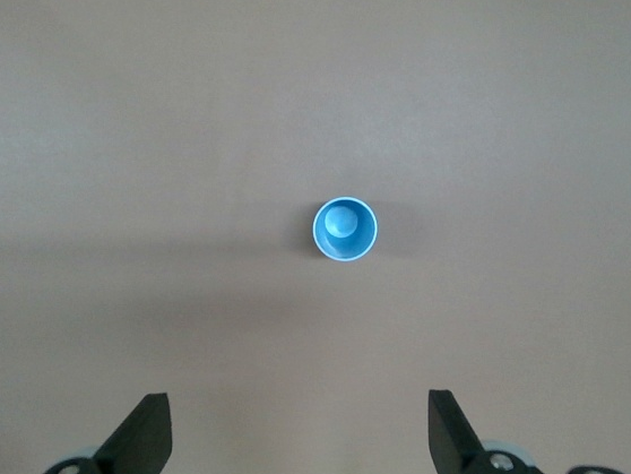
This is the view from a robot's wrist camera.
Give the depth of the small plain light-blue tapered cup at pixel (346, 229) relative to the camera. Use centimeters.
62.3
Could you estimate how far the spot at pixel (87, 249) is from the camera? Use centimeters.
65.6
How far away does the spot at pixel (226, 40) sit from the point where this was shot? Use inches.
24.0
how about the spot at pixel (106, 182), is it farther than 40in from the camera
No.
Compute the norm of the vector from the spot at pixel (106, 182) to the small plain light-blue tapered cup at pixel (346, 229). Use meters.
0.354
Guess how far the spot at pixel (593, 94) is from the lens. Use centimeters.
60.7
